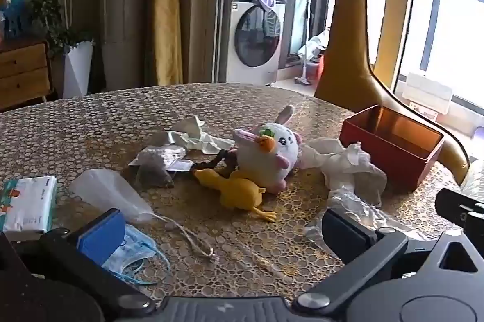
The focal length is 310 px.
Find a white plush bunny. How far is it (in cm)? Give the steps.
Location: (266, 150)
Opposite edges: (265, 123), (274, 193)
Apparent span = sqrt((274 - 265)**2 + (193 - 123)**2) = 71 px
Real span ~ 9.8 cm
Depth = focal length * real span / apparent span = 310 * 9.8 / 71 = 42.8 cm
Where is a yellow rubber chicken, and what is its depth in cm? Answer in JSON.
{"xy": [239, 193], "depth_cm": 38.8}
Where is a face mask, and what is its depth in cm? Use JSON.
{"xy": [137, 246], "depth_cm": 31.0}
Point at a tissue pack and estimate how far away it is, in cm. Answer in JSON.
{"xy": [27, 200], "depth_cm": 33.6}
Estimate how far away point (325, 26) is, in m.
2.73
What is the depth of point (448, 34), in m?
1.86
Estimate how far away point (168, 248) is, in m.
0.33
